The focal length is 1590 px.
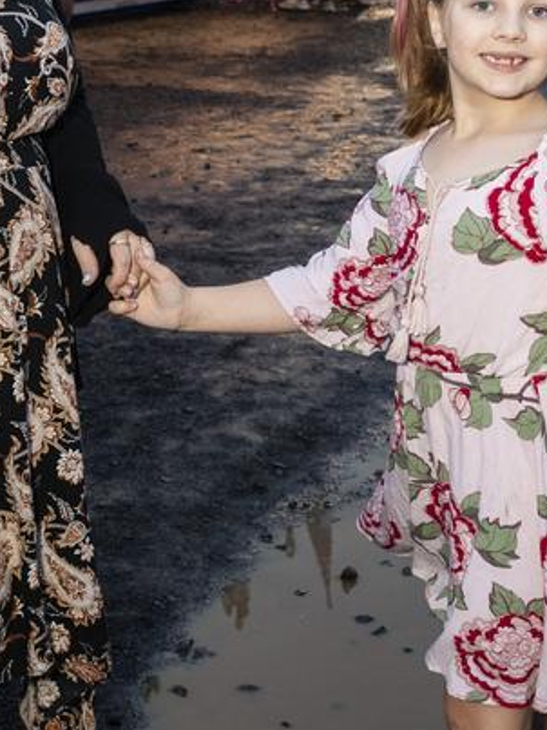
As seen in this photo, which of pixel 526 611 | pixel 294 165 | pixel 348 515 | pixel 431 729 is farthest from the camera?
pixel 294 165

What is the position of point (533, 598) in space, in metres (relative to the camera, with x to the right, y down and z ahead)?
(0.38, 0.34, 2.39)

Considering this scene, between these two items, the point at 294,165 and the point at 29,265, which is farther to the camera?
the point at 294,165

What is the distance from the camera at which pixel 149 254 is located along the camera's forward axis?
9.00 ft

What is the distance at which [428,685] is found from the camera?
12.2 feet

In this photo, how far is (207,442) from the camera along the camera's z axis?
510 cm

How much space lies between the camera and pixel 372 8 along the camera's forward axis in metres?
19.2

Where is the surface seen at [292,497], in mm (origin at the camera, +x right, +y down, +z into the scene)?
(55, 391, 4740)

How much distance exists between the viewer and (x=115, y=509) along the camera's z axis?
14.9ft

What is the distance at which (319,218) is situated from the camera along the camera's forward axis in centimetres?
816

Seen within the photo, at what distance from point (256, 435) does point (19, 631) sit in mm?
2598

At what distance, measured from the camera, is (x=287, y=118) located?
11.2 m

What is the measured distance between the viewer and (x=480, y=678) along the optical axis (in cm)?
239

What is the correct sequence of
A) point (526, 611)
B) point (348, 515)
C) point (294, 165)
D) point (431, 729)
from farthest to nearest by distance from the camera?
point (294, 165), point (348, 515), point (431, 729), point (526, 611)

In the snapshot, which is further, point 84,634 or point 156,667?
point 156,667

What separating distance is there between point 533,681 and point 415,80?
100 cm

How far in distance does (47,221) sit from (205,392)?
10.1ft

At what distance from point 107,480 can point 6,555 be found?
2228 mm

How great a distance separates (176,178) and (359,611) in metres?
5.23

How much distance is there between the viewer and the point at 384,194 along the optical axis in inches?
103

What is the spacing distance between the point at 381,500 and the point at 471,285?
529 millimetres

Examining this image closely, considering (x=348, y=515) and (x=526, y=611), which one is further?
(x=348, y=515)

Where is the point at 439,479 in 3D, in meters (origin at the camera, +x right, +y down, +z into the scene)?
(0.26, 0.18, 2.53)
